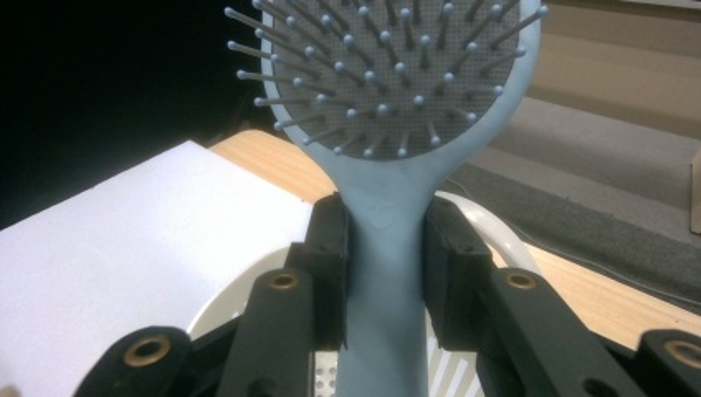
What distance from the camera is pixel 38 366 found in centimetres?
24.3

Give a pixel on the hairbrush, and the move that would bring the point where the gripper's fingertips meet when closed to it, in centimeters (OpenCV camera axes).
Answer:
[389, 100], offset (0.0, -3.0, -2.8)

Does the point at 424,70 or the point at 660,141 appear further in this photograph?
the point at 660,141

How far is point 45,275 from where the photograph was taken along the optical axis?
302 millimetres

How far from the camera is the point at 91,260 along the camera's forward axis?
31.6 centimetres

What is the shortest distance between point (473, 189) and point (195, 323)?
1.541m

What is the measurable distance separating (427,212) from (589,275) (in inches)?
12.72

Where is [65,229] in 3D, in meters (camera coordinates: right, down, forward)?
(-0.275, 0.030, 0.345)

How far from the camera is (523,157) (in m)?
1.755

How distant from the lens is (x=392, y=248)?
9.1cm

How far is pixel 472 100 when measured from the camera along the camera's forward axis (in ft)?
0.272

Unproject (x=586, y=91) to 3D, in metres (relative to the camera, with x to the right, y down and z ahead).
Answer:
(0.905, -0.408, 1.367)

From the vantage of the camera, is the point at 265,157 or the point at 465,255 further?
the point at 265,157

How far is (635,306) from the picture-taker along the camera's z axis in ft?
1.008

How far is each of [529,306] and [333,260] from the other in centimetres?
3.8

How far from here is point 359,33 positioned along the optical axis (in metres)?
0.082

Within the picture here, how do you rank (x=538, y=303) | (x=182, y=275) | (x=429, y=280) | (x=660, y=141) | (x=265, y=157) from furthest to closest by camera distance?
(x=660, y=141) > (x=265, y=157) > (x=182, y=275) > (x=429, y=280) > (x=538, y=303)

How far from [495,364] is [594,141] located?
2234 mm
